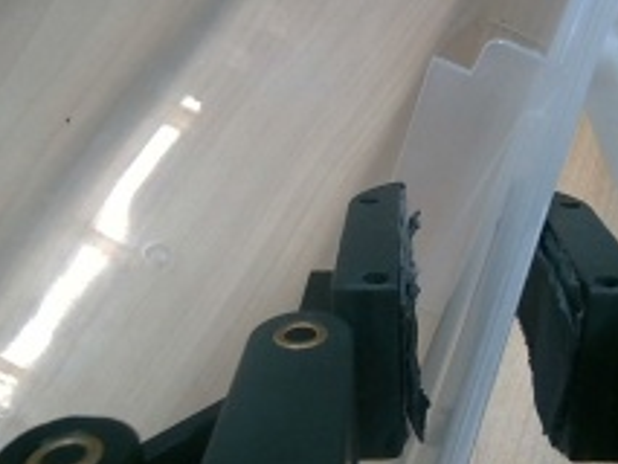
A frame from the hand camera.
I'd like the distance from the camera to pixel column 483, row 42. Round it.
Answer: Roughly 23 cm
I'd like the distance from the camera to pixel column 73, row 300. Round it.
Answer: Roughly 18 cm
I'd like the distance from the camera to pixel column 42, row 4. Round it.
Answer: Roughly 22 cm
I'd like the distance from the camera to pixel column 71, row 158. Round it.
Answer: Roughly 20 cm
I'd like the distance from the camera to pixel column 497, row 459. Round it.
Answer: Roughly 16 cm
I'd like the distance from the camera to pixel column 306, row 181. Round it.
Answer: Roughly 20 cm
I need the actual distance from pixel column 306, row 181 to pixel column 497, row 459, not the on-screen one. Round it.
Answer: Roughly 10 cm
